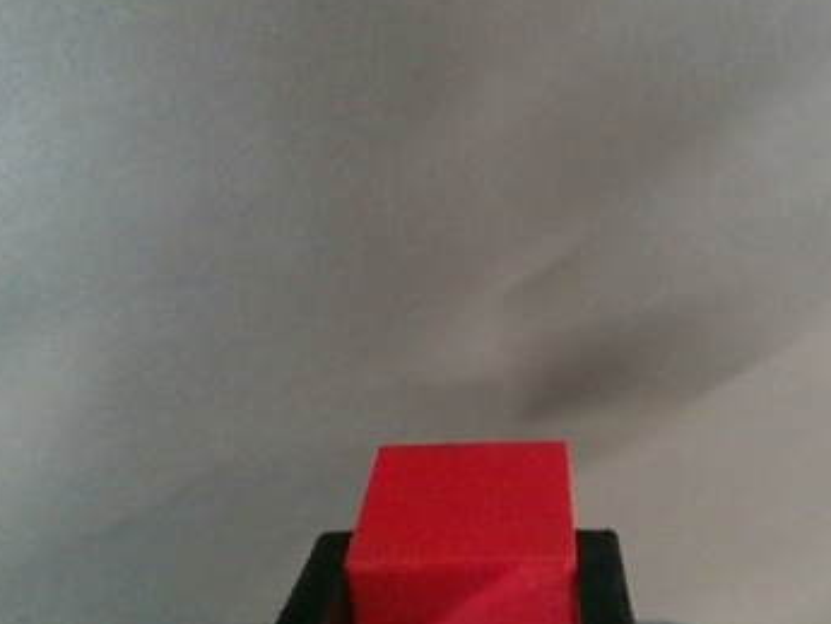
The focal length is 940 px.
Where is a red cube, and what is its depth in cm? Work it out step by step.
Location: (463, 586)
Edge pixels: (351, 598), (577, 587)
Size in pixels = √((577 − 351)² + (598 − 587)²) = 226 px
Actual size ≈ 3.4 cm
Depth = focal length × actual size / size in pixels = 940 × 3.4 / 226 = 14.1 cm
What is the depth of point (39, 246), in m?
0.186
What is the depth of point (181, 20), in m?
0.167
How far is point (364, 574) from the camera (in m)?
0.139
